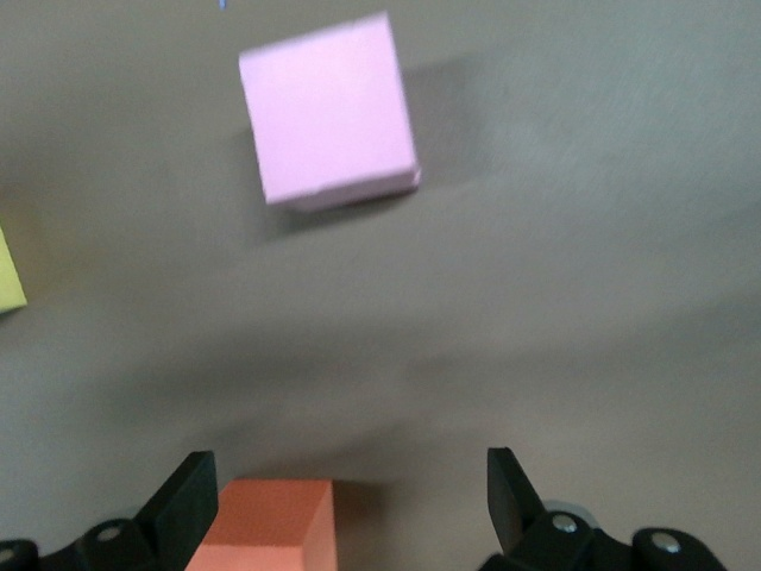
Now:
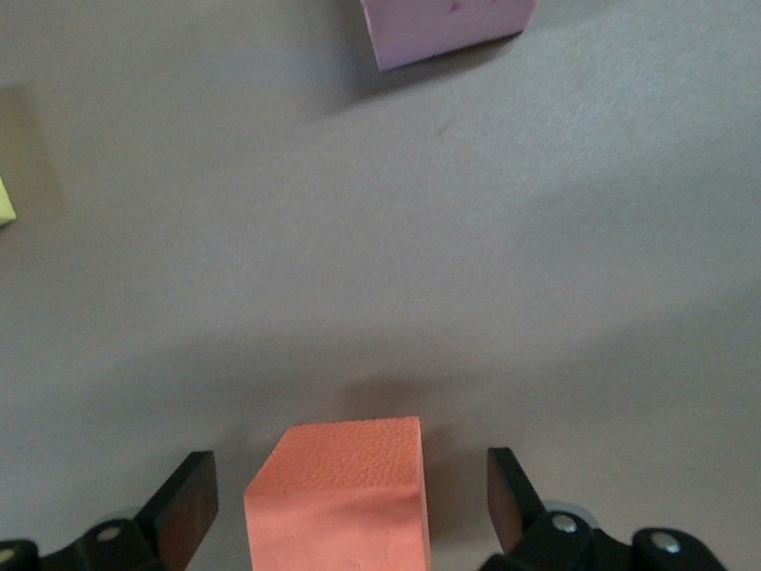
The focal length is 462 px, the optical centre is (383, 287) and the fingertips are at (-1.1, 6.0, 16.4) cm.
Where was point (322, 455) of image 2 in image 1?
[249, 510]
